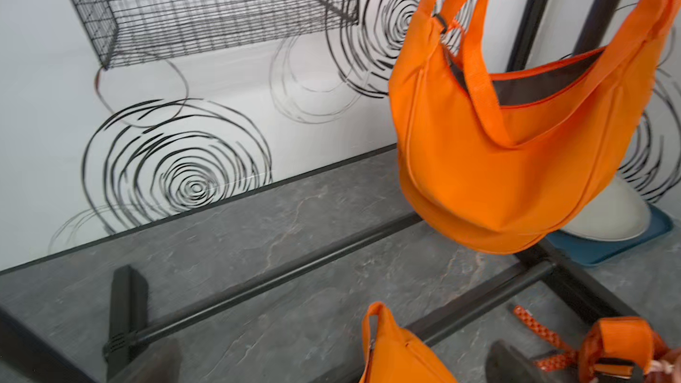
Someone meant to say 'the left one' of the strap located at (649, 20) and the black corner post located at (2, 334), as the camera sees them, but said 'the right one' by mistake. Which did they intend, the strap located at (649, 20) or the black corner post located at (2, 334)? the black corner post
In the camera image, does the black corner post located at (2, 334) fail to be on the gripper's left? no
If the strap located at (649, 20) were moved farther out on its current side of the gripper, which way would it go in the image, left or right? right
